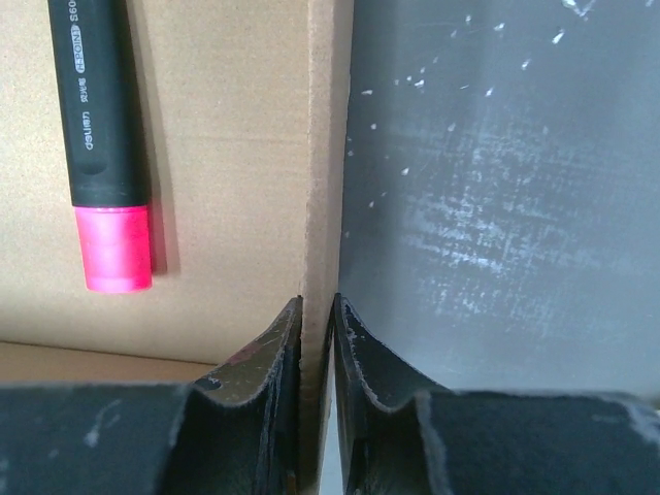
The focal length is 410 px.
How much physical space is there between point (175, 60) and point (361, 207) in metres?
0.083

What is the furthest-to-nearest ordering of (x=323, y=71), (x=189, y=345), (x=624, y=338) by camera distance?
(x=189, y=345) → (x=624, y=338) → (x=323, y=71)

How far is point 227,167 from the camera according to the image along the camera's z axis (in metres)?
0.149

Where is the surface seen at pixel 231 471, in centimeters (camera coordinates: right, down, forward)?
(-1.1, 2.6, 4.7)

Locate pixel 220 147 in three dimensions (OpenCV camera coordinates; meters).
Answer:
(-0.040, -0.038, 0.147)

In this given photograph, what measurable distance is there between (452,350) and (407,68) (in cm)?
10.6

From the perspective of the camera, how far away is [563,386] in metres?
0.159

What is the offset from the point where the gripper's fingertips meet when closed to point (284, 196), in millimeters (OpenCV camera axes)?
(-13, -40, 1)

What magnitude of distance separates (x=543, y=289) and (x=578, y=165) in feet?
0.149

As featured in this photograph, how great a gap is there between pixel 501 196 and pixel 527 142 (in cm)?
1.9

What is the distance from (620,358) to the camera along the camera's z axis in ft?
0.499

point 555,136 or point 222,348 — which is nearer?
point 555,136

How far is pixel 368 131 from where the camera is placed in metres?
0.141

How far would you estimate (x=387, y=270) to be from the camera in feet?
0.509

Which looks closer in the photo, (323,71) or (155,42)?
(323,71)

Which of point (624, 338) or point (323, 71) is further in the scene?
point (624, 338)

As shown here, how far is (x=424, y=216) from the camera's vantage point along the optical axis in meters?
0.147

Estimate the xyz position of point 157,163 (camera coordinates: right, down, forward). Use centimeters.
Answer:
(-6.5, -3.3, 15.1)

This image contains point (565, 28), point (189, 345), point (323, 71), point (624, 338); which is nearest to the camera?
point (323, 71)

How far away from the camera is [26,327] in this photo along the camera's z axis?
0.603ft

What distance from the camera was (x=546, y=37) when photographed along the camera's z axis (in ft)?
0.409

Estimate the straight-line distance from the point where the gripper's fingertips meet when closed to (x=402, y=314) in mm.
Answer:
34

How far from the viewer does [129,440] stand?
30 mm

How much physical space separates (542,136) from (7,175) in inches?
7.93

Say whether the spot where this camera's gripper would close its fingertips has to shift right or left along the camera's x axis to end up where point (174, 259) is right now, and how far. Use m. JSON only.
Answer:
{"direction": "left", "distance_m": 0.059}

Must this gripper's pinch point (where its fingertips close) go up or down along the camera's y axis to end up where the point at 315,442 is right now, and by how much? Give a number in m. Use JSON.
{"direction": "down", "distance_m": 0.032}

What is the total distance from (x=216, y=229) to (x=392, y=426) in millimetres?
128
